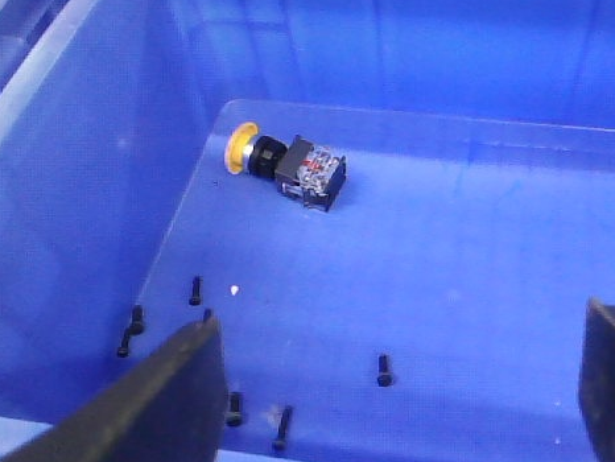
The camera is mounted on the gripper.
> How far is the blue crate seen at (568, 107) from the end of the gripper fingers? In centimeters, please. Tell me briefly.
My estimate: 39.1 centimeters.
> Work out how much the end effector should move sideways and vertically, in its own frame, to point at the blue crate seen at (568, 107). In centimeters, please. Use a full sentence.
The gripper should go 12.4 centimeters to the right and 4.4 centimeters down.
